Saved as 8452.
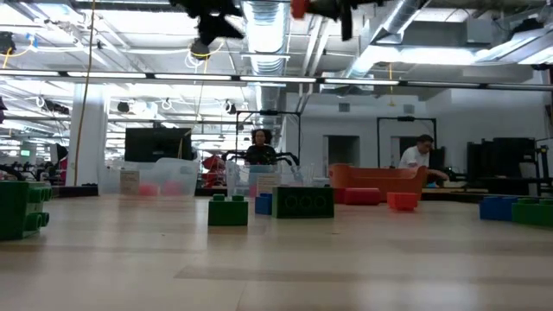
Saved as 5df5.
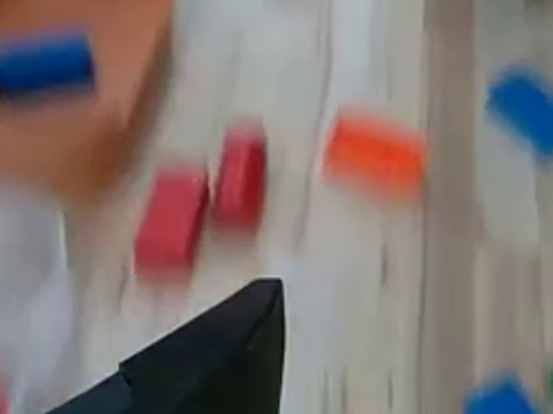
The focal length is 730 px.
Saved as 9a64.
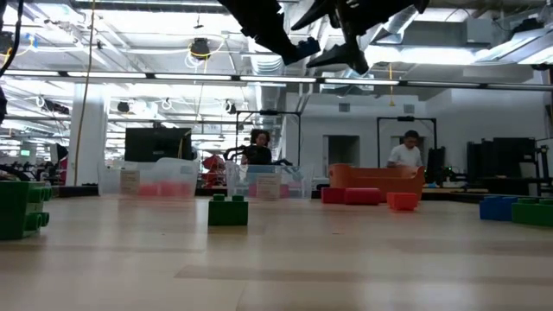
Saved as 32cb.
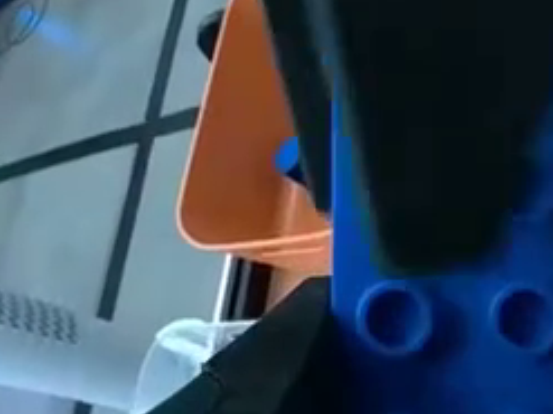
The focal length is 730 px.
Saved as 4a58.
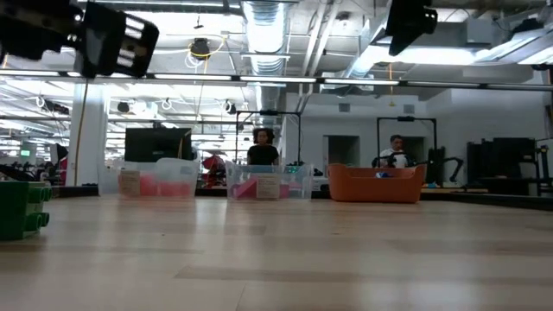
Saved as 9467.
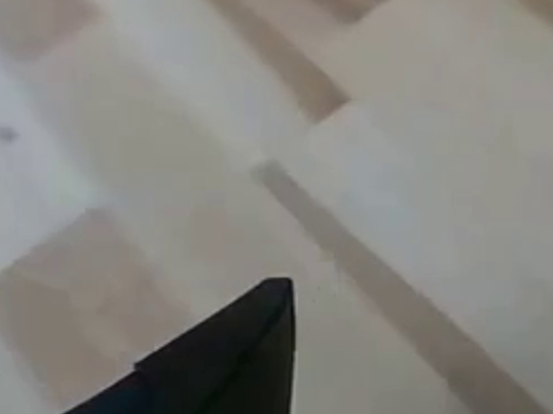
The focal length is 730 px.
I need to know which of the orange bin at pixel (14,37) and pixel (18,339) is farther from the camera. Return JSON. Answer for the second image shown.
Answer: {"estimate": "orange bin at pixel (14,37)"}
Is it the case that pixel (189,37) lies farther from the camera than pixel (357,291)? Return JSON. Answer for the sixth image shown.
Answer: {"estimate": true}
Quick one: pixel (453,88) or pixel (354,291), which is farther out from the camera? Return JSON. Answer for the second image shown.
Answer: {"estimate": "pixel (453,88)"}
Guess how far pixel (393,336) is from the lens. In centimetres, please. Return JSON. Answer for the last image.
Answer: {"estimate_cm": 21.4}
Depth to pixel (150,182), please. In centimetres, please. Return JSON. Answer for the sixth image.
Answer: {"estimate_cm": 25.6}
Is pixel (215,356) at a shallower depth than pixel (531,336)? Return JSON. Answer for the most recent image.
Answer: {"estimate": true}
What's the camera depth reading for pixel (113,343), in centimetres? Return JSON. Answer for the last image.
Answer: {"estimate_cm": 23.0}
